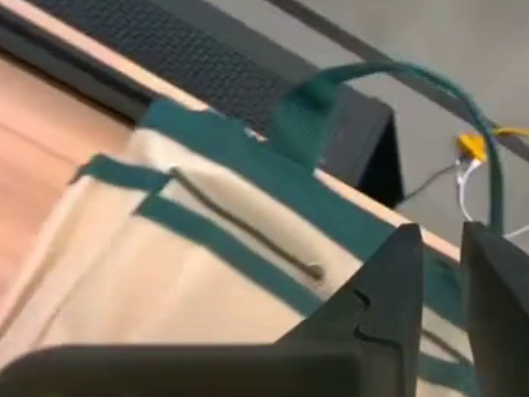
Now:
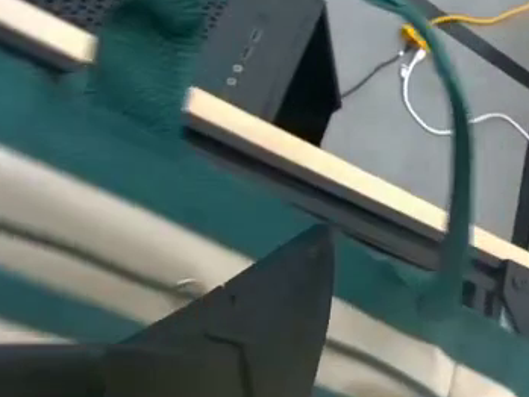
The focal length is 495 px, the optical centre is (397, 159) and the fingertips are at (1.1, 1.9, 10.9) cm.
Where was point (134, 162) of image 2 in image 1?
[295, 186]
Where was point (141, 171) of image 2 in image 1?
[299, 192]
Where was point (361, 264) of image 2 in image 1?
[431, 269]
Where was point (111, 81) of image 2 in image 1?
[281, 138]
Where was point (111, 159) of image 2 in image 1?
[282, 182]
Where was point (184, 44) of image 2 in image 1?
[329, 115]
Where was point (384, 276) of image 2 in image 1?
[447, 280]
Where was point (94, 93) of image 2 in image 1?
[277, 141]
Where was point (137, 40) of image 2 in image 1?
[297, 112]
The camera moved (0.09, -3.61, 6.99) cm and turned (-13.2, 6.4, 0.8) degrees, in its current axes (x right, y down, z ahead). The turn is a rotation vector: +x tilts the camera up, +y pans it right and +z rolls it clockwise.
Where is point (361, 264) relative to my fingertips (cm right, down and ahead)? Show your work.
In image 1: (431, 269)
Lens distortion: small
Corrected for the turn = (431, 269) rotated by (13.2, -6.4, -0.8) degrees = (376, 153)
Shift in y = 153 − 264 = -111 px
Pixels from centre = 153 − 159 = -6 px
Depth = (focal length × move down − pixels from centre × move ahead) / shift = (495 × (-3.61) − (-6) × 6.99) / (-111) = (-1786.95 − (-41.94)) / (-111) = -1745.01 / (-111) = 15.7 cm
Right of the camera = (x − centre x) × depth / focal length = (361 − 397) × 15.7 / 495 = -1.1 cm
Down from the camera = (y − centre y) × depth / focal length = (264 − 159) × 15.7 / 495 = 3.3 cm
From the fingertips = (right, down, depth) − fingertips = (-1.1, 3.3, 15.7) − (1.1, 1.9, 10.9) = (-2.2, 1.4, 4.8) cm
Is that point where the fingertips would close? no
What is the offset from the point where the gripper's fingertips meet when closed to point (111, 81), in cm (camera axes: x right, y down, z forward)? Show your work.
In image 1: (281, 138)
Lens distortion: small
Corrected for the turn = (281, 138) rotated by (13.2, -6.4, -0.8) degrees = (214, 20)
Shift in x = 214 − 111 = 103 px
Pixels from centre = 214 − 397 = -183 px
Depth = (focal length × move right − pixels from centre × move ahead) / shift = (495 × 0.09 − (-183) × 6.99) / 103 = (44.55 − (-1279.17)) / 103 = 1323.72 / 103 = 12.9 cm
Right of the camera = (x − centre x) × depth / focal length = (111 − 397) × 12.9 / 495 = -7.5 cm
Down from the camera = (y − centre y) × depth / focal length = (81 − 159) × 12.9 / 495 = -2.0 cm
From the fingertips = (right, down, depth) − fingertips = (-7.5, -2.0, 12.9) − (1.1, 1.9, 10.9) = (-8.6, -3.9, 2.0) cm
Is that point where the fingertips would close? no
